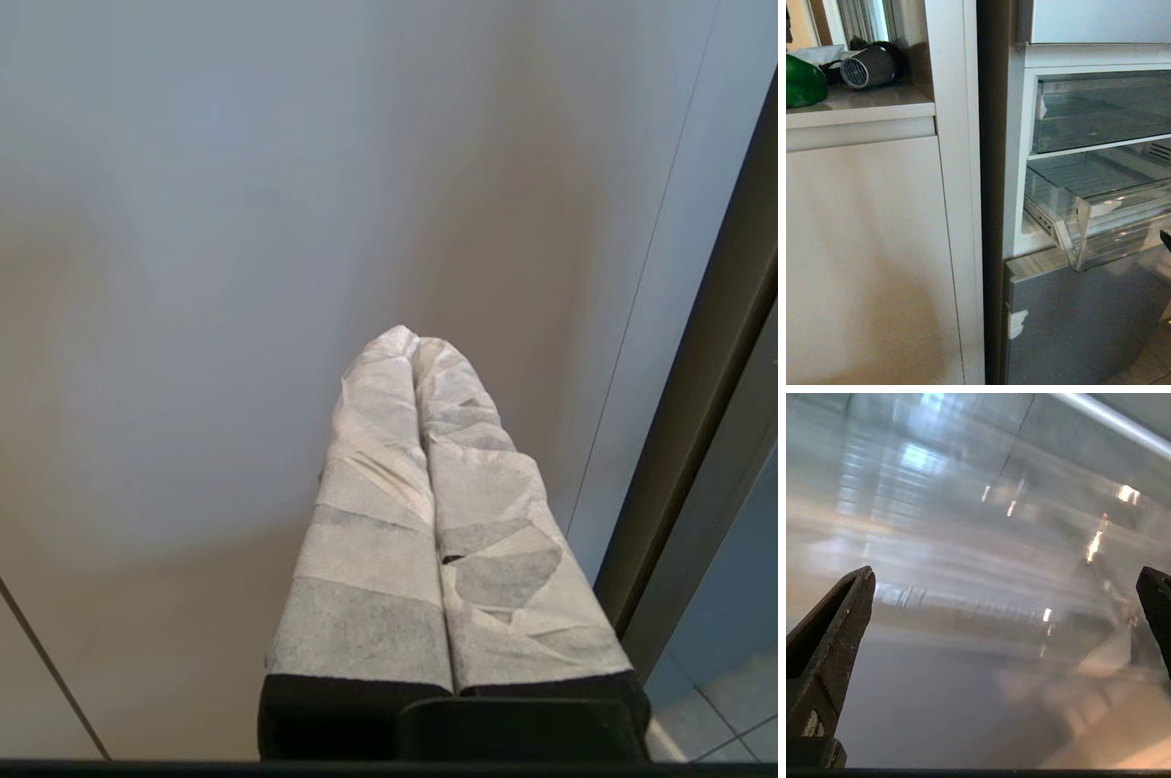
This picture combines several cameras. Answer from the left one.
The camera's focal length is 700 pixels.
The actual distance between the point at (573,383) and the cabinet door near (144,269) is close to 34.9 centimetres.
The actual distance between the point at (179,503) and the point at (247,247) is close to 18.4 centimetres.
The actual distance between the point at (77,442) and the point at (640,287) is close to 40.0 centimetres.
The actual distance between the point at (228,401) and the point at (186,732) is close to 38.8 centimetres.
The cabinet door near (144,269) is at a depth of 34.0 centimetres.
Seen from the camera, the point at (179,503) lies at a depth of 45.0 centimetres.
Of the point at (186,732) and the point at (640,287), the shallower in depth is the point at (640,287).
Seen from the camera, the point at (228,401) lies at a depth of 41.4 centimetres.
